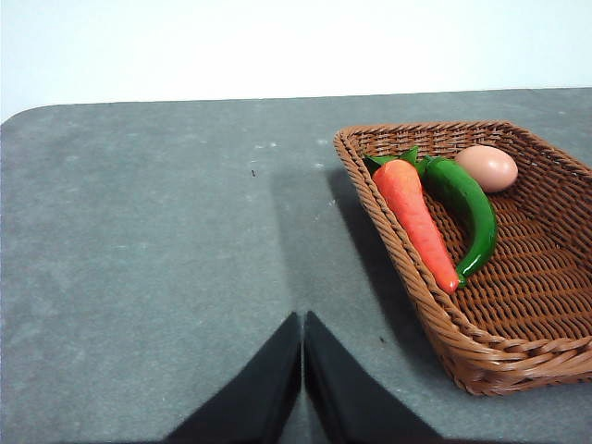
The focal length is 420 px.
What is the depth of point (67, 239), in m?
0.370
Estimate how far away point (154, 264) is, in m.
0.342
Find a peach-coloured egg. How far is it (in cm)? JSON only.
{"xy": [487, 166], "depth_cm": 39.7}
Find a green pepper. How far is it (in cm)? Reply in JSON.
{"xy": [468, 209], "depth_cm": 35.1}
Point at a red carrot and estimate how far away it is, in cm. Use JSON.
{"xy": [415, 216], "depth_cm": 32.5}
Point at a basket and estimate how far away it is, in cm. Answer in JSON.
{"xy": [408, 277], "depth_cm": 23.5}
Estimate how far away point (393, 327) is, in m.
0.285
